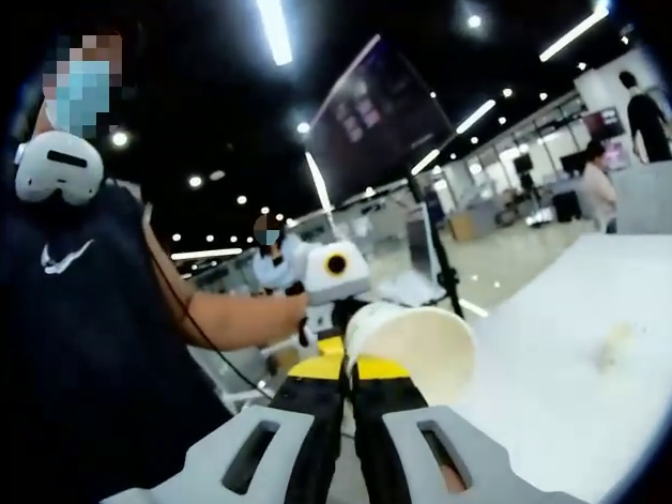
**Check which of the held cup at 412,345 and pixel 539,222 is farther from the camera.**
pixel 539,222

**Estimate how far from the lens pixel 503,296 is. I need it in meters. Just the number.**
2.023

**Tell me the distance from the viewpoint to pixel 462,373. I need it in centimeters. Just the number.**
9.1

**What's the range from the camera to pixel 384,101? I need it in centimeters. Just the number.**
49.2

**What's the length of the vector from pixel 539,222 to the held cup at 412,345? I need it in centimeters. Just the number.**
521.4

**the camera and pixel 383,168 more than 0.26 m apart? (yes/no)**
Yes.

